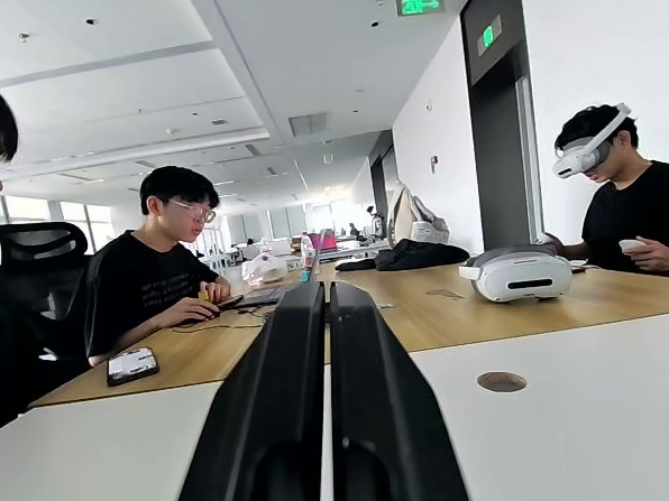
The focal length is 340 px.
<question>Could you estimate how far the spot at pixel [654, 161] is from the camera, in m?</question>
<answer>~1.125 meters</answer>
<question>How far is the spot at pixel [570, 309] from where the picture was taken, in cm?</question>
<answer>~58.4 centimeters</answer>
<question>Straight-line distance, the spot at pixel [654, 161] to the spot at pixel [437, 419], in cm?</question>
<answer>~152.2 centimeters</answer>
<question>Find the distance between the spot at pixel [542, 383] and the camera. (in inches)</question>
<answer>~14.2 inches</answer>
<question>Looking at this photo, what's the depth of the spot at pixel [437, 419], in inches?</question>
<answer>~2.2 inches</answer>
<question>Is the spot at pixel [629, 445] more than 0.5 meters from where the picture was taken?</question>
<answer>No</answer>
